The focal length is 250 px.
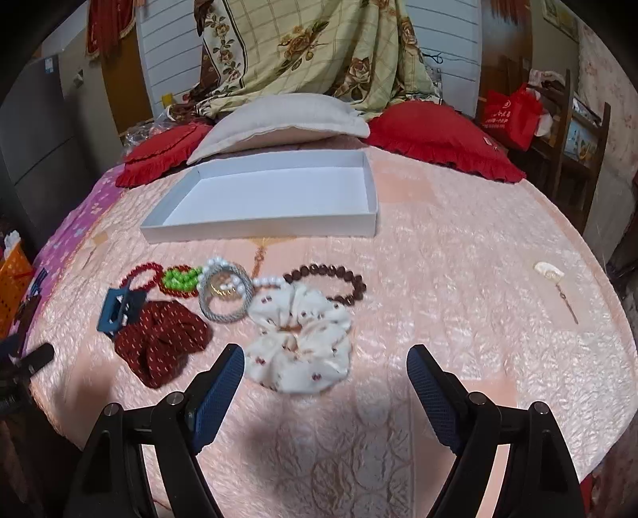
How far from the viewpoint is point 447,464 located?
0.12 meters

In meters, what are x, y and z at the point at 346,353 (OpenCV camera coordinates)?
(0.018, 0.051, 0.172)

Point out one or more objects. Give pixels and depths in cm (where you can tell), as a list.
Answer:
- beige pillow (283,120): 42.7 cm
- silver bangle (225,295)
- dark red dotted scrunchie (160,339): 17.0 cm
- small shell charm (552,275)
- white scrunchie (299,339): 17.8 cm
- empty white box (271,195): 34.9 cm

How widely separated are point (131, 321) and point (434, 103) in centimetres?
78.2

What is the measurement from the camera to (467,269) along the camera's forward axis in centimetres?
23.7

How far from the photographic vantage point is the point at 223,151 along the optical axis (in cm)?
48.1

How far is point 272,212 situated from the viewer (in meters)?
0.32

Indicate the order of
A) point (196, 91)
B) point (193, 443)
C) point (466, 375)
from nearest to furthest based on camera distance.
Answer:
point (193, 443), point (466, 375), point (196, 91)

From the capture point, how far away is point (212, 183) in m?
0.41

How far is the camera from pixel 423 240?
10.60 inches

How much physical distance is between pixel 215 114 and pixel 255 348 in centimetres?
98.2

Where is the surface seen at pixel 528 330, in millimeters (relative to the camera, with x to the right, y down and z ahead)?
(210, 48, 179)

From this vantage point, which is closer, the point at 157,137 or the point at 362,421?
the point at 362,421

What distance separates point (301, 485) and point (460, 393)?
12.7 centimetres

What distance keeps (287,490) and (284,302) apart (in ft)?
0.46

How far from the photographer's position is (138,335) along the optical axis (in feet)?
0.57

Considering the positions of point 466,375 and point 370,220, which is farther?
point 370,220

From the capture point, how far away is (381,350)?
18.8cm
